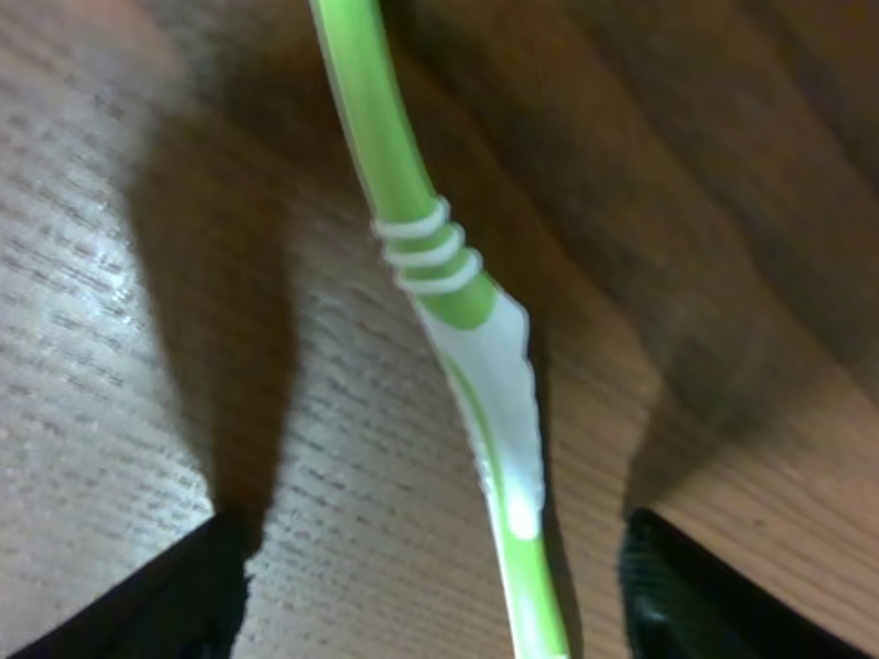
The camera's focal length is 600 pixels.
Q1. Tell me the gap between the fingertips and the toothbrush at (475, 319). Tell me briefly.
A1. Measured at the fingertips, my distance to the toothbrush at (475, 319) is 4.0 cm.

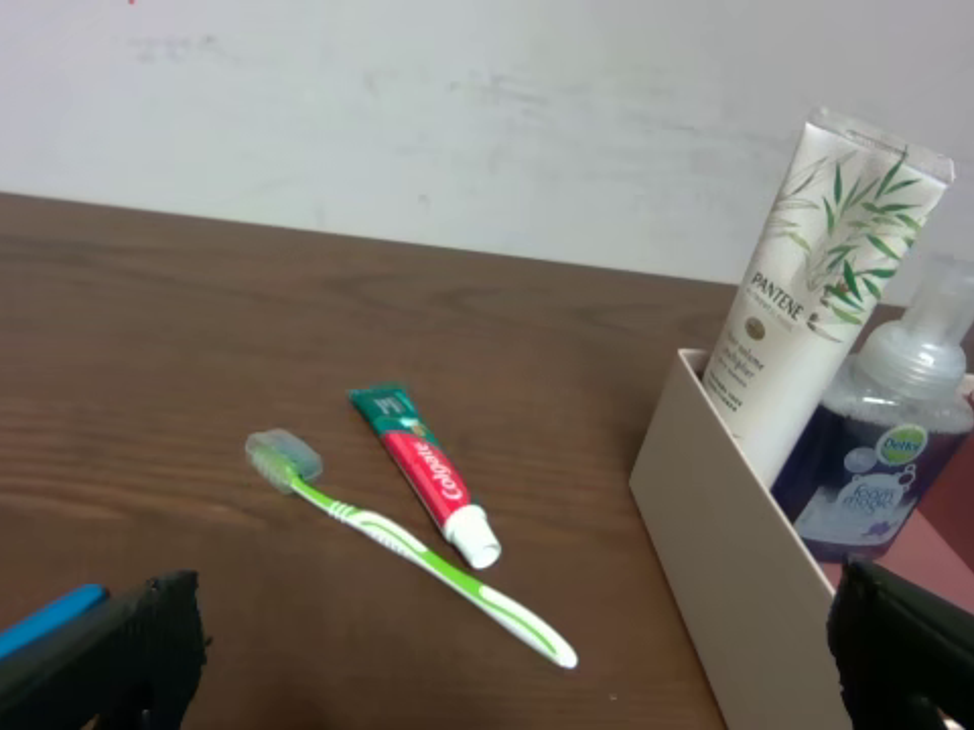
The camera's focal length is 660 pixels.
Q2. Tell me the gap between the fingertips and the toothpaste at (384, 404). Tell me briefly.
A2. Measured at the fingertips, my distance to the toothpaste at (384, 404) is 29.0 cm.

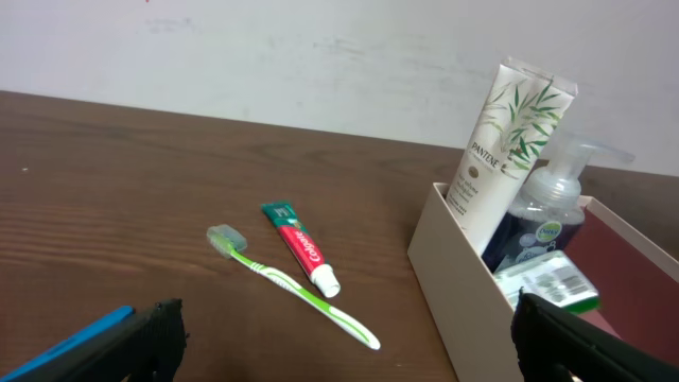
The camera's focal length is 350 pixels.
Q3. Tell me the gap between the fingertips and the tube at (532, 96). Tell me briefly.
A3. Measured at the fingertips, my distance to the tube at (532, 96) is 21.9 cm.

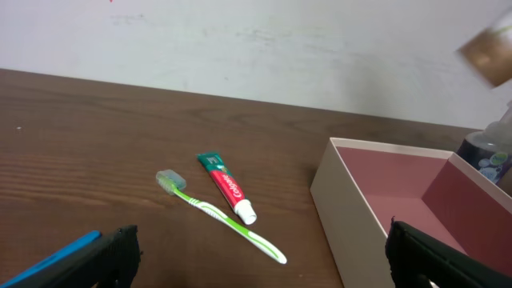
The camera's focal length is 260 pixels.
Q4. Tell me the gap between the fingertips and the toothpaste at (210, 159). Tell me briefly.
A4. Measured at the fingertips, my distance to the toothpaste at (210, 159) is 28.9 cm.

